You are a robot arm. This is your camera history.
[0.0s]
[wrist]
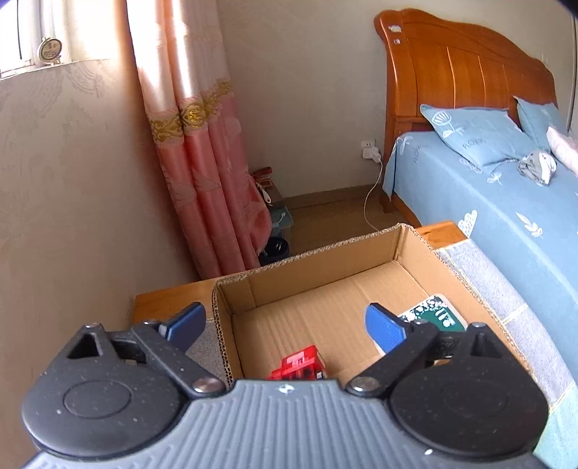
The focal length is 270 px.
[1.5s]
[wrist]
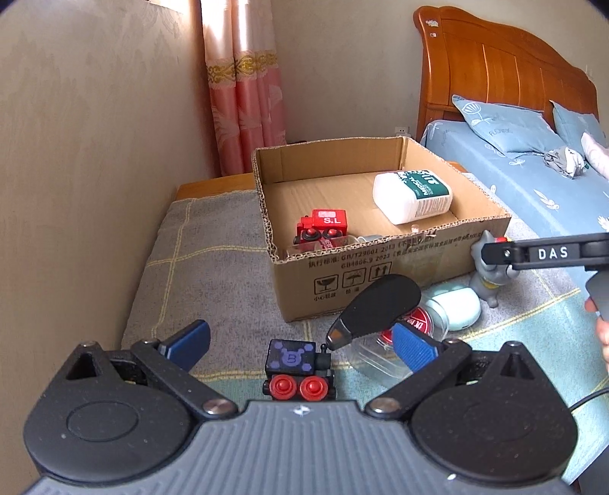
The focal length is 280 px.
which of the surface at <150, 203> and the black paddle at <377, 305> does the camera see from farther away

the surface at <150, 203>

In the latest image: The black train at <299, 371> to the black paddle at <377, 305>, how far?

3 inches

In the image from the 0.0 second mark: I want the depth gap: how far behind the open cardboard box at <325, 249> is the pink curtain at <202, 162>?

9 inches

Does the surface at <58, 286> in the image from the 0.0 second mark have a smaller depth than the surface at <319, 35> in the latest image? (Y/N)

Y

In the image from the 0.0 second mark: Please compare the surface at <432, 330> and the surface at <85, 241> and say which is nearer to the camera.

the surface at <432, 330>

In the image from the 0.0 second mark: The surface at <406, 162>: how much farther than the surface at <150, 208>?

22 inches

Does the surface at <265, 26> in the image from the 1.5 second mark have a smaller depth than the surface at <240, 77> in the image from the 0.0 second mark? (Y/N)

Y

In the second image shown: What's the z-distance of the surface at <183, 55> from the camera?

19 inches

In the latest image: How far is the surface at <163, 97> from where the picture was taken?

16 inches

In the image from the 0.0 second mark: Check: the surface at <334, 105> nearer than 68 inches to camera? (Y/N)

Y

